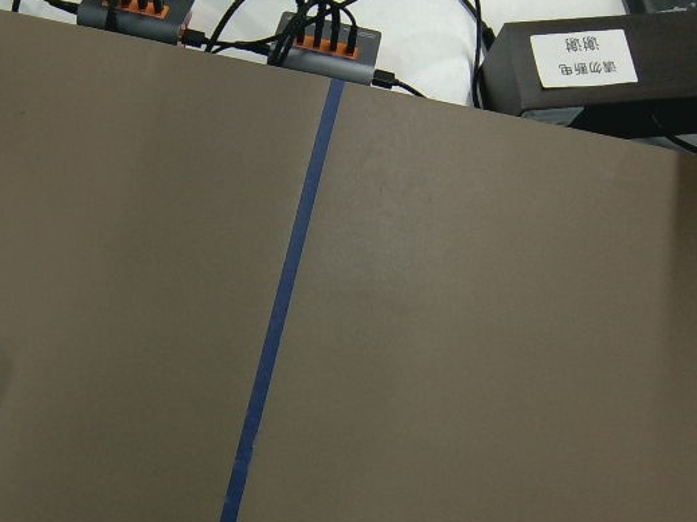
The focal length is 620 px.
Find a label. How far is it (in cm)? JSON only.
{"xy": [572, 59], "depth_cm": 50.2}
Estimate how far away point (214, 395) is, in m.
0.403
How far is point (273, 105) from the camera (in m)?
0.451
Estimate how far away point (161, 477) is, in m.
0.390
